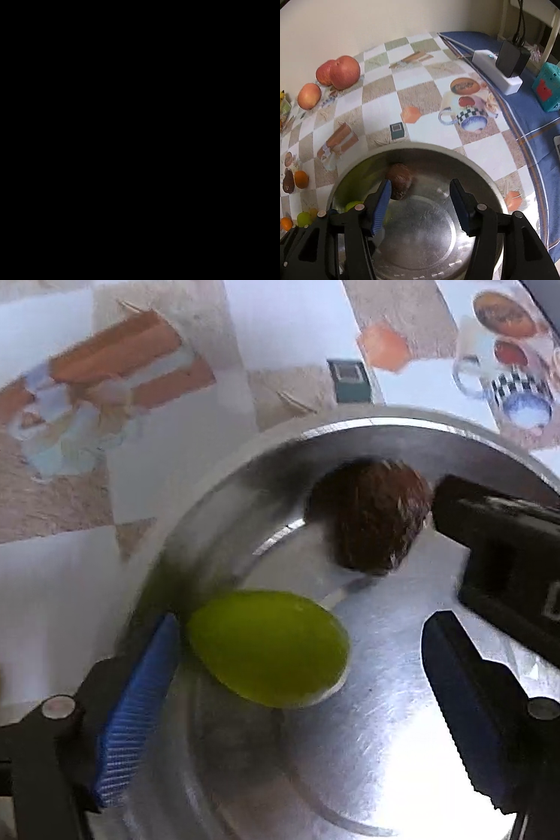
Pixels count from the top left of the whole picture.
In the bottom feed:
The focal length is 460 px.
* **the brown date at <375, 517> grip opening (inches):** 1.8
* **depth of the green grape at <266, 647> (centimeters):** 13.5
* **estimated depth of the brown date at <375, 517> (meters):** 0.177
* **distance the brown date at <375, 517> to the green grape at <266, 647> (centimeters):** 6.9
